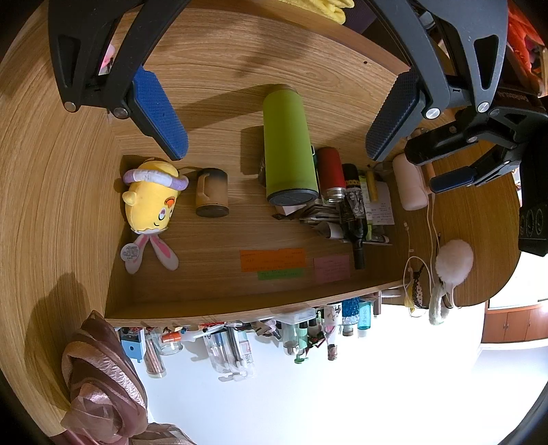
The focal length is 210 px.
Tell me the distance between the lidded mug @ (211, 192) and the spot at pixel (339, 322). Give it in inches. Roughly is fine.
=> 18 in
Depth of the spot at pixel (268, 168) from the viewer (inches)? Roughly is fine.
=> 10 in
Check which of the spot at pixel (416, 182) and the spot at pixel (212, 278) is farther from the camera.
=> The spot at pixel (212, 278)
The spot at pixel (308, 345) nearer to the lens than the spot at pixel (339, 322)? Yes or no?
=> No
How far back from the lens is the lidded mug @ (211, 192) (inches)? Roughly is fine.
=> 20 in
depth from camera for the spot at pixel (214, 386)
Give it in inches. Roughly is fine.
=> 19 in
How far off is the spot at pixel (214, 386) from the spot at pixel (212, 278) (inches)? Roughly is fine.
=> 14 in
